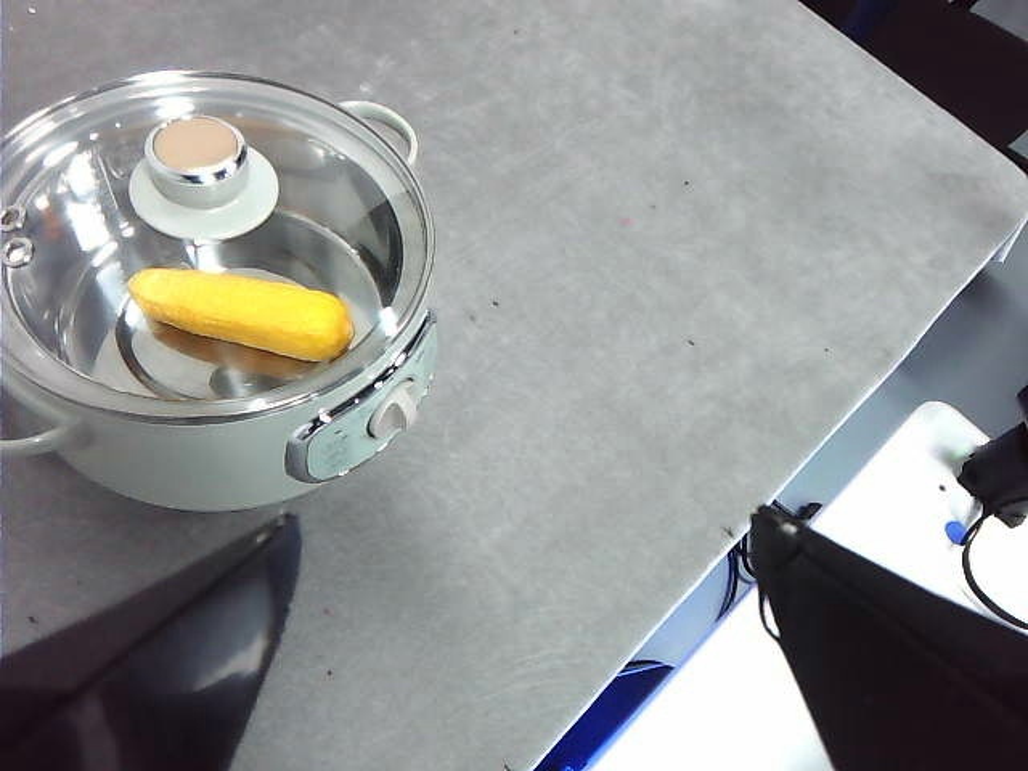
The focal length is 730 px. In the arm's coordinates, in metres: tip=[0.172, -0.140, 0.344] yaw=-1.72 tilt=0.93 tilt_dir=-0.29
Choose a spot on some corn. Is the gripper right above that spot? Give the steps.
Corn: at (243, 310)
Spot straight below the gripper: (418, 747)
Offset right in the image: about -0.122 m
Offset up in the image: about 0.214 m
Image right, in the arm's axes = (cos(yaw), sin(yaw)) = (cos(-1.72), sin(-1.72)) = (-0.149, -0.989)
Image up, in the arm's axes = (-sin(yaw), cos(yaw)) = (0.989, -0.149)
Move = offset right * image right + offset up * image up = -0.122 * (-0.149, -0.989) + 0.214 * (0.989, -0.149) = (0.230, 0.089) m
New position = tip + move = (0.172, -0.140) + (0.230, 0.089) = (0.402, -0.051) m
Length of the move = sqrt(0.230^2 + 0.089^2) = 0.247 m
Lined up (within 0.02 m)? 0.247 >= 0.02, so no
